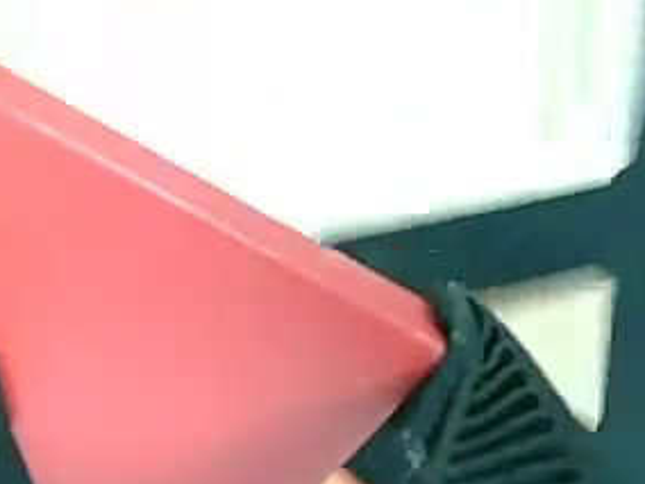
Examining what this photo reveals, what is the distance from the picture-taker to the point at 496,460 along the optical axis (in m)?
0.10

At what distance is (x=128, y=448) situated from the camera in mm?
126

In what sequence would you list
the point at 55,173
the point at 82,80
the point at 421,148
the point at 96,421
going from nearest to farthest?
the point at 55,173 < the point at 96,421 < the point at 82,80 < the point at 421,148

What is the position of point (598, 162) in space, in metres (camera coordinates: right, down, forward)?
(0.056, -0.017, 0.225)

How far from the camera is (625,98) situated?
222 mm

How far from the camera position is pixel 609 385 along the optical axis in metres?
0.25

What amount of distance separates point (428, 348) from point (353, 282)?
11mm

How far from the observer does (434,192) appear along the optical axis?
0.702 ft

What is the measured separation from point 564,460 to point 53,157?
56mm

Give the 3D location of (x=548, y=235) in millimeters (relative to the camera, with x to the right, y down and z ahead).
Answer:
(47, -2, 229)

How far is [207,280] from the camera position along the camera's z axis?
4.29 inches

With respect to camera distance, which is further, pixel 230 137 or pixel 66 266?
pixel 230 137

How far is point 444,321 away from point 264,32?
8.8 centimetres

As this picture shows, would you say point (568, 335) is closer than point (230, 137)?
No

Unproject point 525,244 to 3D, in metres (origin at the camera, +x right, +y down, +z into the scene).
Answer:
(0.042, 0.000, 0.227)

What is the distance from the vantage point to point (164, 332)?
114 millimetres

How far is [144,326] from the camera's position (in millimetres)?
113

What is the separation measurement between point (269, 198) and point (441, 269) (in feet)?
0.14

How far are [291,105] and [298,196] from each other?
0.061ft

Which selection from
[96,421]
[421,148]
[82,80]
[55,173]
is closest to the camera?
[55,173]

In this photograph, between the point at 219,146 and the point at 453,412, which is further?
the point at 219,146

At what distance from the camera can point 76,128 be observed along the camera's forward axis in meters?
0.10
